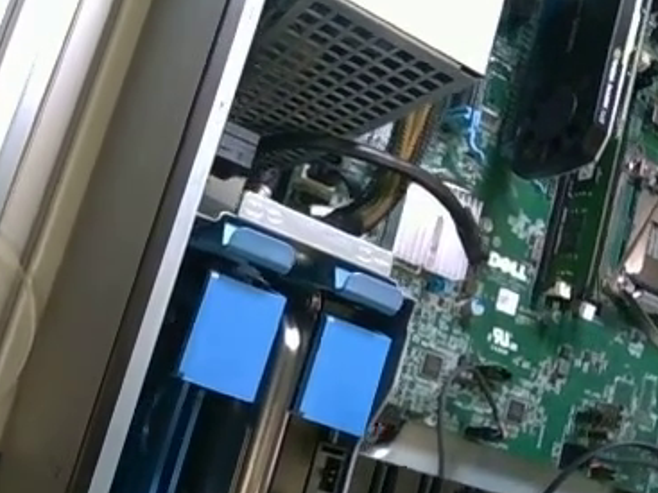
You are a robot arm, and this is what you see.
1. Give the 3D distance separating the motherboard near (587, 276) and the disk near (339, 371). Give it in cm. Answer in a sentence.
I'd say 23.2 centimeters.
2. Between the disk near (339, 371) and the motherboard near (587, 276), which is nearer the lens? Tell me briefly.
Closer: the disk
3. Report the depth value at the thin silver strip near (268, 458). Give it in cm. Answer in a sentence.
The depth is 17.3 centimeters.
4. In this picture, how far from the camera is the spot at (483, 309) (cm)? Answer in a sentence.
It's roughly 36.7 centimeters from the lens.
